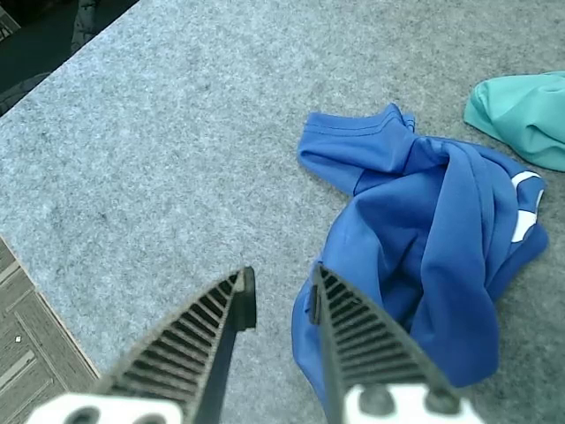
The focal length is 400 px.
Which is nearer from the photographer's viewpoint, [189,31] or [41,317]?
[189,31]

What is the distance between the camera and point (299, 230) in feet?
1.01

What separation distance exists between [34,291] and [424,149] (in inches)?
43.66

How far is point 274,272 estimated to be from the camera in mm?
302

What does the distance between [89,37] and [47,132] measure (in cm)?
26.0

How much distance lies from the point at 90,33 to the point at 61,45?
20.6 centimetres

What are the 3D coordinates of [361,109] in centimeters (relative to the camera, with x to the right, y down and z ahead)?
(6.7, -8.7, 33.4)

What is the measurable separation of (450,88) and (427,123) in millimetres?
37

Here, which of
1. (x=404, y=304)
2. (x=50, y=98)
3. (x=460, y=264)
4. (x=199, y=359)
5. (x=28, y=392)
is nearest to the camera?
(x=199, y=359)

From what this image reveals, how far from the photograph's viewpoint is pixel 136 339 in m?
0.30

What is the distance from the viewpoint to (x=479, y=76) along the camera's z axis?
329 mm

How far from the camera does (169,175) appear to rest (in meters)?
0.34

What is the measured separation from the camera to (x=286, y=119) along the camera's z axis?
34.0 centimetres

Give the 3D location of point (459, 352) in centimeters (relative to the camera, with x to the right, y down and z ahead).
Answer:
(10.5, 8.1, 23.5)

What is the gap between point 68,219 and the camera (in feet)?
1.10

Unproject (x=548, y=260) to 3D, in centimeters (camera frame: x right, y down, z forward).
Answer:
(18.7, 3.2, 28.0)

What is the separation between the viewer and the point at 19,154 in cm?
36.3

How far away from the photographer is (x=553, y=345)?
26.4cm

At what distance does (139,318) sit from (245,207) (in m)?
0.12

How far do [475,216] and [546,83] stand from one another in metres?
0.14

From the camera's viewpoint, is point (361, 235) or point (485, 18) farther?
point (485, 18)

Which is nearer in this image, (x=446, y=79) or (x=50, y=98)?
(x=446, y=79)

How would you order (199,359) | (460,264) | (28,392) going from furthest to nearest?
(28,392), (460,264), (199,359)
